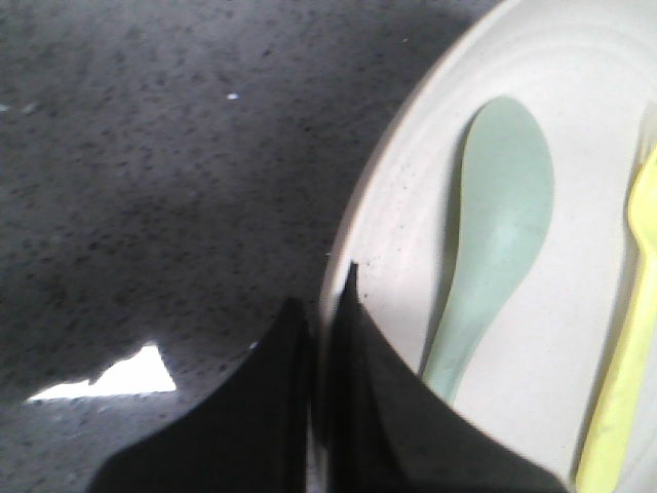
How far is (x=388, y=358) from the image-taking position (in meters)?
0.088

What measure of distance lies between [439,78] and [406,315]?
0.230 feet

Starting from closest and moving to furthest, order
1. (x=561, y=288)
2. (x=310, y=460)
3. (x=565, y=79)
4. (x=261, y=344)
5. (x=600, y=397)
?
(x=261, y=344), (x=310, y=460), (x=565, y=79), (x=561, y=288), (x=600, y=397)

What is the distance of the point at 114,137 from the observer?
0.183m

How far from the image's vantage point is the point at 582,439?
209mm

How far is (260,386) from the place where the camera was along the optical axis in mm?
77

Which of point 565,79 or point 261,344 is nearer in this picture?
point 261,344

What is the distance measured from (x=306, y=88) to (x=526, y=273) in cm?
12.0

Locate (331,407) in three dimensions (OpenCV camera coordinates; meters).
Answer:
(0.000, 0.039, 0.108)

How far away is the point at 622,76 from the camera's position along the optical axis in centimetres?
17.5

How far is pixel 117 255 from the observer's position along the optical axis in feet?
0.599

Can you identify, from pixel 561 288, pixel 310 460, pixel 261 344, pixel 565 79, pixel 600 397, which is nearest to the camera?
pixel 261 344

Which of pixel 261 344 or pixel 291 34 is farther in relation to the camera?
pixel 291 34

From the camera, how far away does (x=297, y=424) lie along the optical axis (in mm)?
84

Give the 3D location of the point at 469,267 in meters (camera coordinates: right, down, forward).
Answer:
(0.045, 0.014, 0.161)

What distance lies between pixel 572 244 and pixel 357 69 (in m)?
0.122

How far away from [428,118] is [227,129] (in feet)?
0.314

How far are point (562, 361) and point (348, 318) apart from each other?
12.8 centimetres

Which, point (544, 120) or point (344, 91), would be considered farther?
point (344, 91)

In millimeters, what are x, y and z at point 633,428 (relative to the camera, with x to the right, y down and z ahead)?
(133, 90, 221)

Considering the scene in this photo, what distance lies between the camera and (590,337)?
0.199 meters

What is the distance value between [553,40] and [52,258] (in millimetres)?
177

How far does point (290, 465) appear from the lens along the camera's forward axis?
0.065 m
